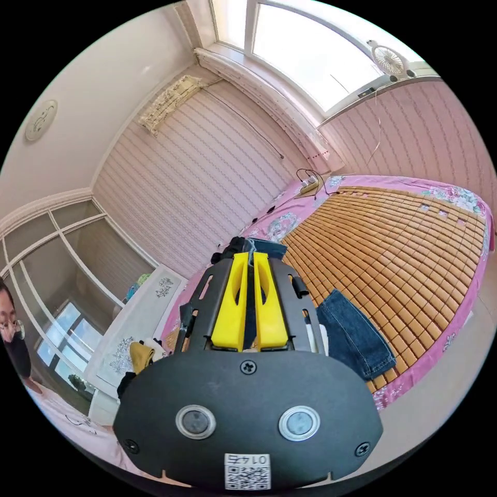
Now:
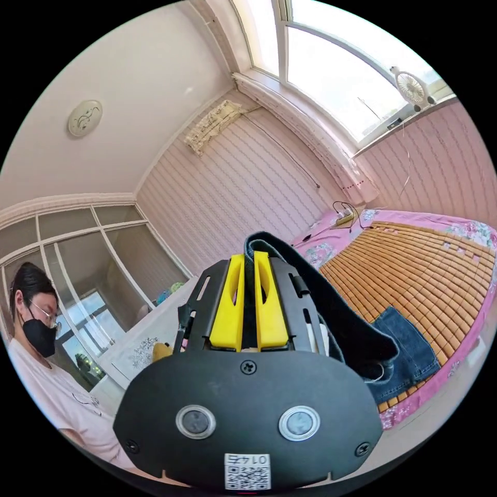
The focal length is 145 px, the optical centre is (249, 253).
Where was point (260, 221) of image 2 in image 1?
[222, 197]
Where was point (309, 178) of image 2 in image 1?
[272, 149]
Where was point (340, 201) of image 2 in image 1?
[304, 169]
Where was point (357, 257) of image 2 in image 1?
[323, 223]
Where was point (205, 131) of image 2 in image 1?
[161, 109]
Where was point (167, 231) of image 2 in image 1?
[127, 220]
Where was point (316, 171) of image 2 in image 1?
[279, 142]
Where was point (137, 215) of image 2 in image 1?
[95, 209]
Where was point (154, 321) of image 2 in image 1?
[125, 320]
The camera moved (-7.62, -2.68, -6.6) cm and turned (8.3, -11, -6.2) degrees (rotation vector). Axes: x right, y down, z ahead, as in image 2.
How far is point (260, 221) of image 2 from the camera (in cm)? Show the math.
Match in image 1: (222, 197)
Lens distortion: small
Without the rotation = (222, 197) rotated by (-8.3, 11, 6.2) degrees = (255, 220)
Disparity in x = 255 - 260 = -5 px, too small to triangulate
Depth by eye ≈ 192.8 cm
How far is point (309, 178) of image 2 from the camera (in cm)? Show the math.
Match in image 1: (272, 149)
Lens distortion: too large to triangulate
Depth by eye ≈ 171.8 cm
